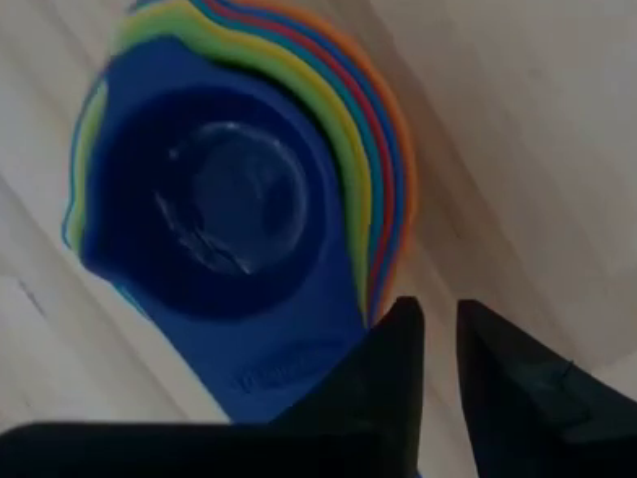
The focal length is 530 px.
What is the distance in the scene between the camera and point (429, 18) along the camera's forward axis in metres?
0.156

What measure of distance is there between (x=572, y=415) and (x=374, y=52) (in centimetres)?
13.2

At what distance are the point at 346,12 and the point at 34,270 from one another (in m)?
0.148

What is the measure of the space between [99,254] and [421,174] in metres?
0.097

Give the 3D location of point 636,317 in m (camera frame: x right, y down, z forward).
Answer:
(0.104, 0.026, 0.158)

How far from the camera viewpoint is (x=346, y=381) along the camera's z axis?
0.226 feet

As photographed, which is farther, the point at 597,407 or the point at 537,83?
the point at 537,83

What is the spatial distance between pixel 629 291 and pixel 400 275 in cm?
7.5

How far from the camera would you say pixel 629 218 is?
15.3cm

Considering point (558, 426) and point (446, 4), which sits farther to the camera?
point (446, 4)

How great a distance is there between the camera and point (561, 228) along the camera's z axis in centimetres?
15.9

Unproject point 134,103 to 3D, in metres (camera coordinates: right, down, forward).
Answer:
(-0.035, -0.026, 0.107)

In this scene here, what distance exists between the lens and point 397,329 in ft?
0.281

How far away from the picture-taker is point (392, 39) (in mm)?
161

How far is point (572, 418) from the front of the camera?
0.057 metres

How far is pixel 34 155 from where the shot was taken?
0.202m

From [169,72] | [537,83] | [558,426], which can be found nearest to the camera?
[558,426]
